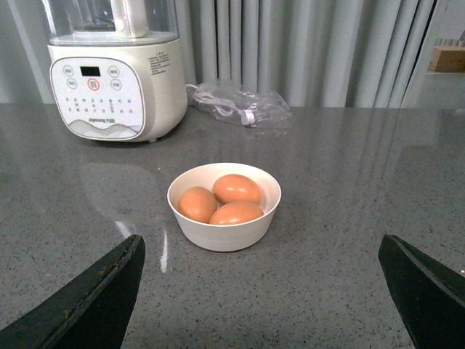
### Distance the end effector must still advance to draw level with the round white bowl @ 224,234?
Only counting the approach direction, the round white bowl @ 224,234 is forward of the fingertip plane by 12.8 cm.

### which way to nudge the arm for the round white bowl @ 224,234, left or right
To grasp the round white bowl @ 224,234, the jaws have to slide left.

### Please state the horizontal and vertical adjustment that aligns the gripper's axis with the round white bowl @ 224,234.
The in-plane displacement from the gripper axis to the round white bowl @ 224,234 amounts to 1.7 cm left and 10.8 cm down.

